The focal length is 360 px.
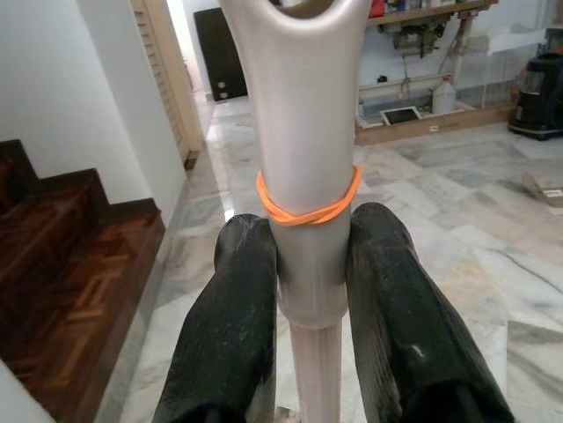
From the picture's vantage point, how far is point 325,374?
0.125 meters

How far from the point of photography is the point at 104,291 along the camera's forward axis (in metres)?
1.052

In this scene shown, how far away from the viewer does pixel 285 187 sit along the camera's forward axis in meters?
0.075

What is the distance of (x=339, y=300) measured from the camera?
10.2 cm

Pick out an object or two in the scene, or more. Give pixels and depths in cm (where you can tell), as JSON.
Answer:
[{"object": "broom handle", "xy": [306, 167], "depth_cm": 7.1}, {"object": "orange rubber band", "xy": [303, 218]}]

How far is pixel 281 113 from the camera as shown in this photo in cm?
6.7

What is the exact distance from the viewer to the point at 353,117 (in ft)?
0.237

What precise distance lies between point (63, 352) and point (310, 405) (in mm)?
949

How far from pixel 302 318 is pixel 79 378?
2.970 ft

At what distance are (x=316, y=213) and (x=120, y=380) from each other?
104.2 cm

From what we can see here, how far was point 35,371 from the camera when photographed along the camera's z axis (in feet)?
2.706

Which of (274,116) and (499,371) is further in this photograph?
(499,371)

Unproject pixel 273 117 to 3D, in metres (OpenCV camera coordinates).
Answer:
(-0.002, -0.018, 0.069)

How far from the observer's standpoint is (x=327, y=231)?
81 millimetres

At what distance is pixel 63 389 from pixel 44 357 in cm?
12.8

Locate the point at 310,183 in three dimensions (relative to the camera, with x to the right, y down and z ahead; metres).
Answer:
(0.005, -0.005, 0.073)

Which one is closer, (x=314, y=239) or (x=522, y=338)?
(x=314, y=239)

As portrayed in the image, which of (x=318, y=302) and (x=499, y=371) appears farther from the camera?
(x=499, y=371)
